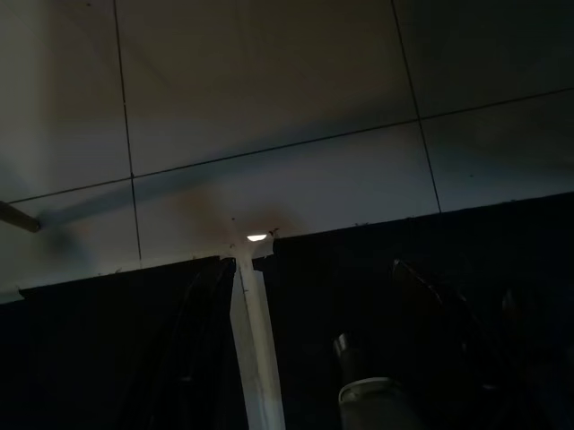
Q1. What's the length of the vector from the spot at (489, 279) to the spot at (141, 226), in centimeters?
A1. ~52.9 centimeters

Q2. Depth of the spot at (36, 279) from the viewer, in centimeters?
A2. ~59.5 centimeters

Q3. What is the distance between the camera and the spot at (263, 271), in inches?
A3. ~21.7 inches

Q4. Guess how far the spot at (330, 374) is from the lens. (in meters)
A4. ~0.515 meters

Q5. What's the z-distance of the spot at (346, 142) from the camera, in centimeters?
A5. ~57.1 centimeters

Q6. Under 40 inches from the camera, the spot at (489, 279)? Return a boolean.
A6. True

